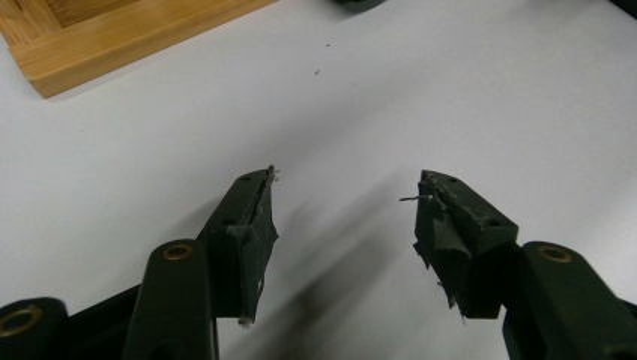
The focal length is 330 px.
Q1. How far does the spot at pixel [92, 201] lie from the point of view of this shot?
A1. 11.5 cm

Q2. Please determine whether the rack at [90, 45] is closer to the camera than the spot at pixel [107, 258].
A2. no

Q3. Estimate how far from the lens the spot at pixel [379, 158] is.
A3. 13.7 cm

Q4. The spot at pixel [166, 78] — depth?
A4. 14.0 cm

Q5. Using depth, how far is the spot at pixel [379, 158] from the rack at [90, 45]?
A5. 12.6 cm

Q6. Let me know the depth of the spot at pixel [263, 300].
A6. 10.9 cm

